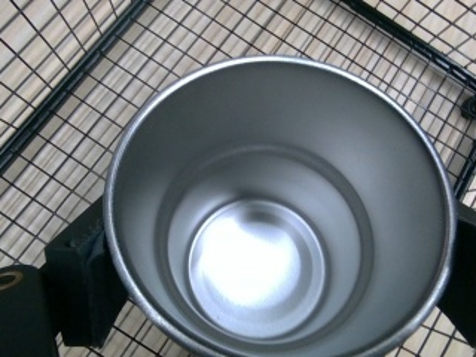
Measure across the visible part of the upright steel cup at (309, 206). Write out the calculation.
Actual span ≈ 7.0 cm
Endpoints: (104, 206), (452, 206)
Span in pixels = 452 − 104 = 348 px
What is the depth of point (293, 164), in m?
0.103
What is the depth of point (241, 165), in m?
0.104
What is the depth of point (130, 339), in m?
0.151
